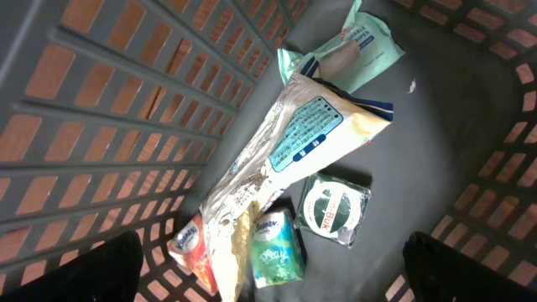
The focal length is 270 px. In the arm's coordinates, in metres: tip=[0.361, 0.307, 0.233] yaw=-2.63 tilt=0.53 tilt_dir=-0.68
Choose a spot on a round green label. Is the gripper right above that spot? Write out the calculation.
Round green label: at (335, 208)
Going straight down, the gripper lands at: (308, 190)
Gap right in the picture ≈ 0.027 m
Gap up in the picture ≈ -0.017 m
Picture right, in the arm's axes = (cos(yaw), sin(yaw)) = (cos(-2.63), sin(-2.63)) = (-0.872, -0.490)
Picture up, in the arm's axes = (-sin(yaw), cos(yaw)) = (0.490, -0.872)
Move = gap right · picture right + gap up · picture up = 0.027 · (-0.872, -0.490) + (-0.017) · (0.490, -0.872) = (-0.032, 0.002) m
Goal = tip + move = (0.361, 0.307) + (-0.032, 0.002) = (0.329, 0.309) m
Distance to move = √((-0.032)² + 0.002²) = 0.032 m
Lined up (within 0.02 m)? 0.032 ≥ 0.02, so no
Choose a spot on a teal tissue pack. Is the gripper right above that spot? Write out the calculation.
Teal tissue pack: at (277, 252)
Going straight down, the gripper lands at: (308, 190)
Gap right in the picture ≈ -0.032 m
Gap up in the picture ≈ -0.065 m
Picture right, in the arm's axes = (cos(yaw), sin(yaw)) = (cos(-2.63), sin(-2.63)) = (-0.872, -0.490)
Picture up, in the arm's axes = (-sin(yaw), cos(yaw)) = (0.490, -0.872)
Move = gap right · picture right + gap up · picture up = -0.032 · (-0.872, -0.490) + (-0.065) · (0.490, -0.872) = (-0.004, 0.072) m
Goal = tip + move = (0.361, 0.307) + (-0.004, 0.072) = (0.357, 0.379) m
Distance to move = √((-0.004)² + 0.072²) = 0.072 m
Lined up (within 0.02 m)? 0.072 ≥ 0.02, so no
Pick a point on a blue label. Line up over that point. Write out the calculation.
Blue label: at (294, 146)
Going straight down, the gripper lands at: (308, 190)
Gap right in the picture ≈ -0.003 m
Gap up in the picture ≈ 0.040 m
Picture right, in the arm's axes = (cos(yaw), sin(yaw)) = (cos(-2.63), sin(-2.63)) = (-0.872, -0.490)
Picture up, in the arm's axes = (-sin(yaw), cos(yaw)) = (0.490, -0.872)
Move = gap right · picture right + gap up · picture up = -0.003 · (-0.872, -0.490) + 0.040 · (0.490, -0.872) = (0.022, -0.033) m
Goal = tip + move = (0.361, 0.307) + (0.022, -0.033) = (0.383, 0.274) m
Distance to move = √(0.022² + (-0.033)²) = 0.040 m
Lined up before moving (within 0.02 m)? 0.040 ≥ 0.02, so no
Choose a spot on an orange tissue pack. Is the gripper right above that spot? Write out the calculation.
Orange tissue pack: at (197, 252)
Going straight down, the gripper lands at: (308, 190)
Gap right in the picture ≈ -0.118 m
Gap up in the picture ≈ -0.069 m
Picture right, in the arm's axes = (cos(yaw), sin(yaw)) = (cos(-2.63), sin(-2.63)) = (-0.872, -0.490)
Picture up, in the arm's axes = (-sin(yaw), cos(yaw)) = (0.490, -0.872)
Move = gap right · picture right + gap up · picture up = -0.118 · (-0.872, -0.490) + (-0.069) · (0.490, -0.872) = (0.069, 0.118) m
Goal = tip + move = (0.361, 0.307) + (0.069, 0.118) = (0.430, 0.425) m
Distance to move = √(0.069² + 0.118²) = 0.137 m
Lined up (within 0.02 m)? 0.137 ≥ 0.02, so no
